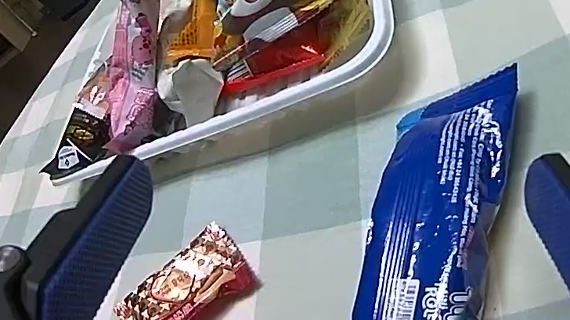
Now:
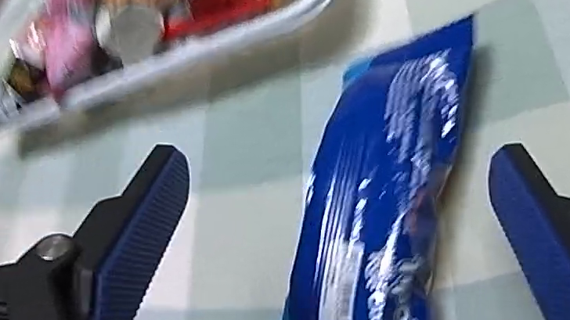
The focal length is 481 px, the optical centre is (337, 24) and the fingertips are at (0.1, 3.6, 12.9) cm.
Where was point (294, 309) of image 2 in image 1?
out of view
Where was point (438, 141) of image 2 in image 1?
[486, 182]
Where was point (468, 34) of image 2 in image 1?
[512, 82]
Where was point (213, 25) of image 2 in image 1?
[270, 81]
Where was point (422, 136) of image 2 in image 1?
[472, 179]
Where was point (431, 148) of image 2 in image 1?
[480, 189]
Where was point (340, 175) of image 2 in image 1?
[397, 218]
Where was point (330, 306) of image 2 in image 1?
out of view
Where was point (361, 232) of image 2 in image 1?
[417, 269]
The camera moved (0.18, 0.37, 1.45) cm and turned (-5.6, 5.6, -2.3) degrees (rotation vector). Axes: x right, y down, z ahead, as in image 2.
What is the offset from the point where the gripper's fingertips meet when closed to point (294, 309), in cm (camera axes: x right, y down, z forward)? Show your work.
Match in image 1: out of view, so can't triangulate
Estimated depth ≈ 12.0 cm
Right of the camera ≈ -1.2 cm
Down from the camera ≈ 8.2 cm
Offset = (right, down, depth) - fingertips = (-1.2, 8.2, 12.0) - (0.1, 3.6, 12.9) = (-1.3, 4.6, -0.9) cm
Between the fingers? no
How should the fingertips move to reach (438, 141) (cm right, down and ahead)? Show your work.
Match in image 1: (486, 182)
Lens distortion: too large to triangulate
Estimated depth ≈ 14.2 cm
Right of the camera ≈ 3.1 cm
Down from the camera ≈ 3.6 cm
Offset = (right, down, depth) - fingertips = (3.1, 3.6, 14.2) - (0.1, 3.6, 12.9) = (3.0, 0.0, 1.3) cm
Between the fingers? maybe
